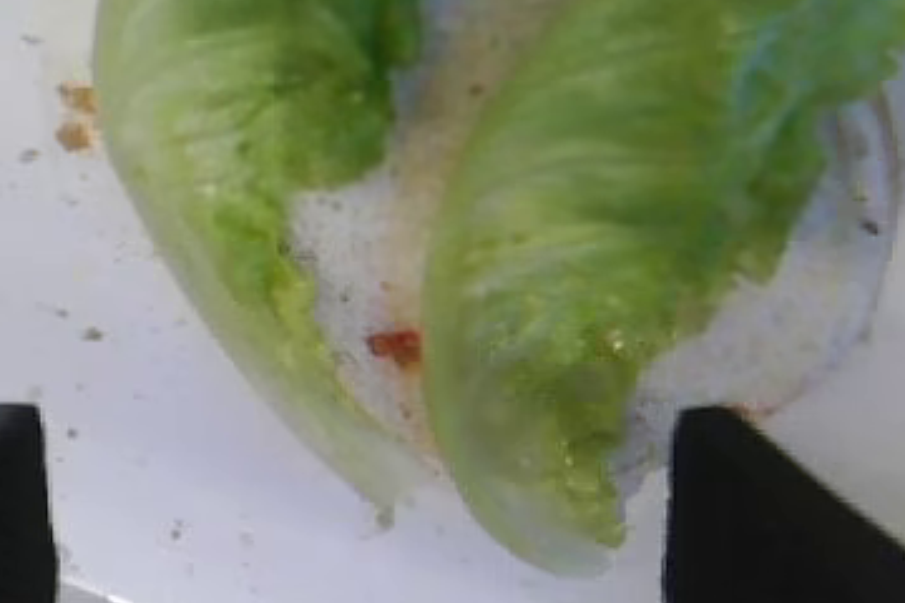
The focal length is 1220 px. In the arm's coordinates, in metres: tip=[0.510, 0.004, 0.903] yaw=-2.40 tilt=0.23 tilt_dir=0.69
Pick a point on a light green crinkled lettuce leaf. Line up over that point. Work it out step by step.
Light green crinkled lettuce leaf: pixel (642, 169)
Where the gripper would land: (447, 266)
Gap right in the image ~ 0.025 m
Gap up in the image ~ 0.019 m
Image right, in the arm's axes = (cos(yaw), sin(yaw)) = (cos(-2.40), sin(-2.40)) = (-0.737, -0.675)
Image up, in the arm's axes = (-sin(yaw), cos(yaw)) = (0.675, -0.737)
Move = gap right * image right + gap up * image up = 0.025 * (-0.737, -0.675) + 0.019 * (0.675, -0.737) = (-0.006, -0.031) m
Target = tip + move = (0.510, 0.004) + (-0.006, -0.031) = (0.504, -0.027) m
Length of the move = sqrt((-0.006)**2 + (-0.031)**2) = 0.032 m
Already lined up (within 0.02 m)? 0.032 >= 0.02, so no
